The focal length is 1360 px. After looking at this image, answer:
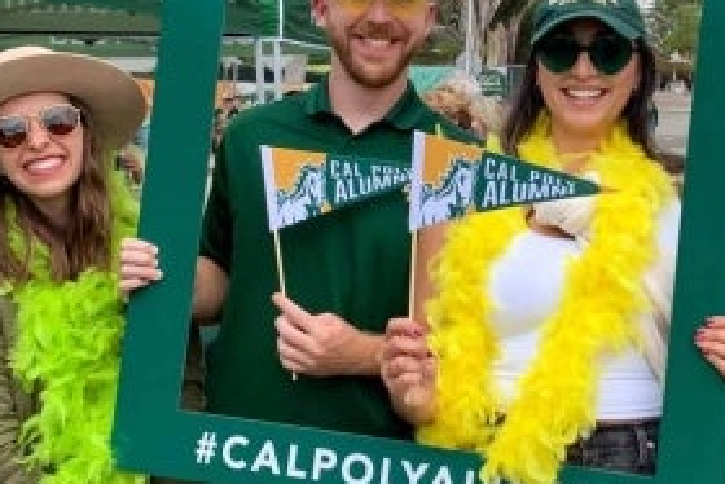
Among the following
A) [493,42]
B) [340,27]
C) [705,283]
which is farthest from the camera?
[493,42]

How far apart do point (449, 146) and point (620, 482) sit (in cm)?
58

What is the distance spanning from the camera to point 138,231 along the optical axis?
236 cm

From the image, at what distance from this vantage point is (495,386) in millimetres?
2129

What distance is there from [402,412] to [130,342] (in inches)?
18.6

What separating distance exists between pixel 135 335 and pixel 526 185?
0.72 meters

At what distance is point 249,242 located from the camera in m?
2.47

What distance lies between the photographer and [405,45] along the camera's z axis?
2.44 metres

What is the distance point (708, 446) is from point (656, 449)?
0.33 feet

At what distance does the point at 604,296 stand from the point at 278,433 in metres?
0.58

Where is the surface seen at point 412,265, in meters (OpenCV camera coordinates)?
(0.08, 0.04, 2.26)

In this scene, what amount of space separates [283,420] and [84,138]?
632 millimetres

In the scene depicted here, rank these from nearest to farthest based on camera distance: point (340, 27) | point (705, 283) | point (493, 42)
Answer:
point (705, 283), point (340, 27), point (493, 42)

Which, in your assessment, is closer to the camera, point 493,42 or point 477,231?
point 477,231

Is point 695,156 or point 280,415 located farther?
point 280,415

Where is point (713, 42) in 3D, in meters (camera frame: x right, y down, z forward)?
(0.52, -0.30, 2.01)

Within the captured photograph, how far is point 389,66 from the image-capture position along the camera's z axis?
7.98ft

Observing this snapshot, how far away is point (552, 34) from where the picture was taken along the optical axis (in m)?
2.15

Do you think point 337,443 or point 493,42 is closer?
point 337,443

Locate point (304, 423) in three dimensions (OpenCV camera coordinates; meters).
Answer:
(-0.10, 0.32, 2.41)

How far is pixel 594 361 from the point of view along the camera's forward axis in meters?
2.07

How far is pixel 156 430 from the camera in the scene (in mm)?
2310

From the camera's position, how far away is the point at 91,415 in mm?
2433
